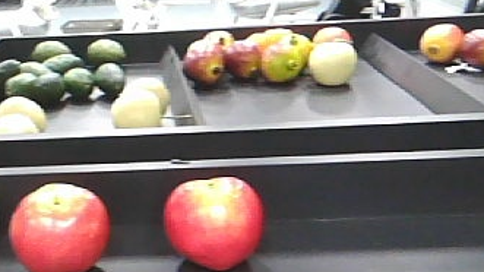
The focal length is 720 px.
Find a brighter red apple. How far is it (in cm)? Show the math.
Location: (214, 217)
Endpoints: (164, 223), (263, 223)
Span in the image = 263 - 164 = 99 px
Physical span ≈ 9.8 cm
Depth = focal length * physical span / span in the image = 720 * 9.8 / 99 = 71.3 cm
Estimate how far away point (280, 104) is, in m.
1.244
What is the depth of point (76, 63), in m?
1.434
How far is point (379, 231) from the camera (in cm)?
78.6
